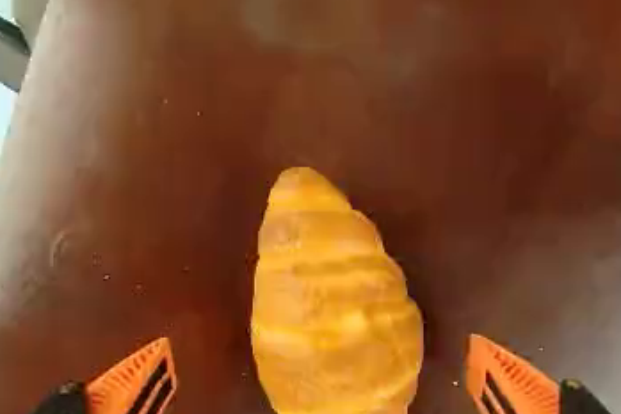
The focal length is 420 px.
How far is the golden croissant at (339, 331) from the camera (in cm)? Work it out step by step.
Physical span ≈ 6.5 cm
Edge pixels: (258, 371), (408, 298)
Span in pixels = √((408 − 258)² + (371 − 298)²) = 167 px
Depth = focal length × physical span ÷ span in pixels = 420 × 6.5 ÷ 167 = 16.3 cm
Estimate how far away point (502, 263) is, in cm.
18.9
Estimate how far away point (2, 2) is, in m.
0.893
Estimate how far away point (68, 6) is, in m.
0.186
